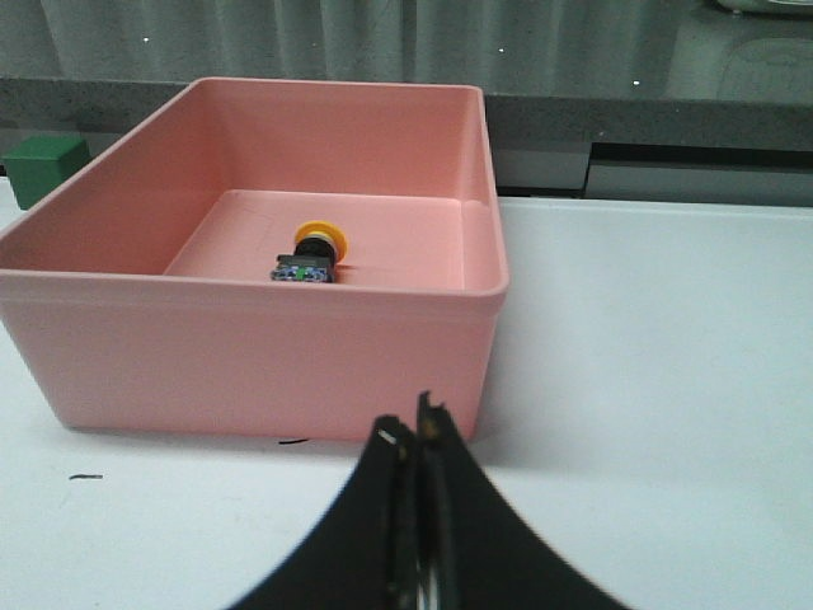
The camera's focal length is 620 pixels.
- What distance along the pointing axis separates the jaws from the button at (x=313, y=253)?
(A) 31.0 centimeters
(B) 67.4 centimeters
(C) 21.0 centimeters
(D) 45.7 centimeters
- A
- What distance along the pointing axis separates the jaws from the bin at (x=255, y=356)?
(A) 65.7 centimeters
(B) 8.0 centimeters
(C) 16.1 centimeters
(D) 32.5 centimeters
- C
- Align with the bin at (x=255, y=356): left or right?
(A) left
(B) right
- A
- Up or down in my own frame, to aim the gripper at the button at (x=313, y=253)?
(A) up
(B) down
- B
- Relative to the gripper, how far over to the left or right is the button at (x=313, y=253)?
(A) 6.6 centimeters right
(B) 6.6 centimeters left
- B
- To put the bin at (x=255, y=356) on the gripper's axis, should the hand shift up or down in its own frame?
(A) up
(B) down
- B
